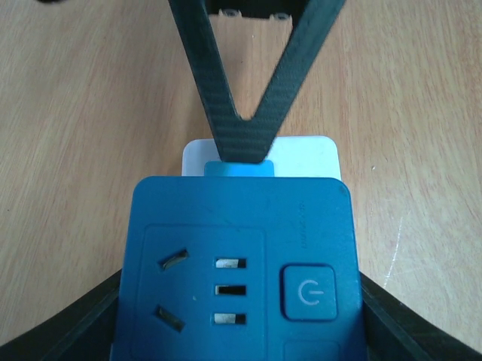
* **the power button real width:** 12 mm
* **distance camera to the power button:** 68 mm
